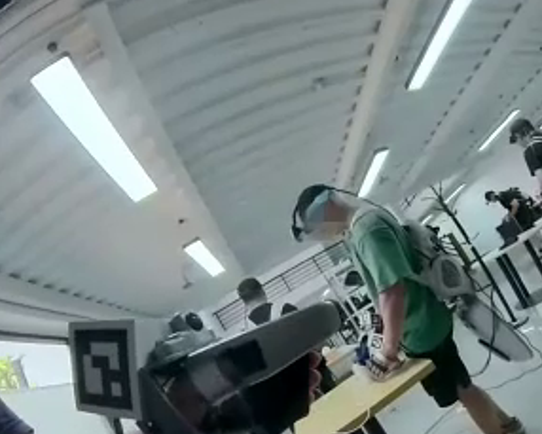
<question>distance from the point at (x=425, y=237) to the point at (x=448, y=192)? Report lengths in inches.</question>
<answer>153.3 in</answer>
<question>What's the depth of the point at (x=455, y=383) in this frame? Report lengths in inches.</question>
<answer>33.8 in</answer>
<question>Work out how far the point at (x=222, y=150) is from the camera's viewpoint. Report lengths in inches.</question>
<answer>105.1 in</answer>
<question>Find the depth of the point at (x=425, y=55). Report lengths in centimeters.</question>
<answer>218.1 cm</answer>
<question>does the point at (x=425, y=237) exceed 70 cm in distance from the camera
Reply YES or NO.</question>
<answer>YES</answer>
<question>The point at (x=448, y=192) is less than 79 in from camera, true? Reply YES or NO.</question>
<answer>NO</answer>
